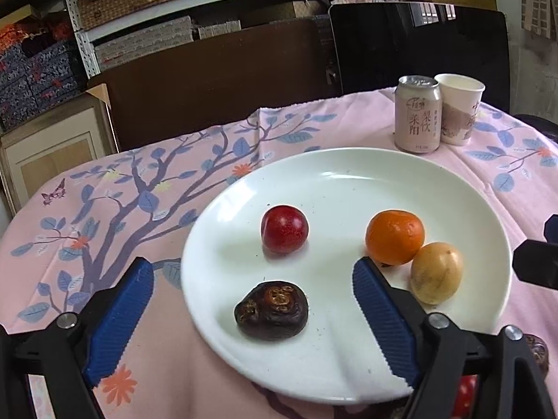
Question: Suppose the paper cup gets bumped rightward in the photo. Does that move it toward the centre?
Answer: no

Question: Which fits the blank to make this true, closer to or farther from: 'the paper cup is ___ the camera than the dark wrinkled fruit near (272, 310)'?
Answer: farther from

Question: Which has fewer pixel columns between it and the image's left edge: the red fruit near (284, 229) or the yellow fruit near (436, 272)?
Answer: the red fruit

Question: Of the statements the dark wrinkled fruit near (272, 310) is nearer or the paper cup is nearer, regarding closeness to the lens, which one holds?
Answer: the dark wrinkled fruit is nearer

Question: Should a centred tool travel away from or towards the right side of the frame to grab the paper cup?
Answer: towards

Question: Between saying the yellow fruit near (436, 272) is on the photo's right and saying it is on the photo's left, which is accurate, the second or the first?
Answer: the first

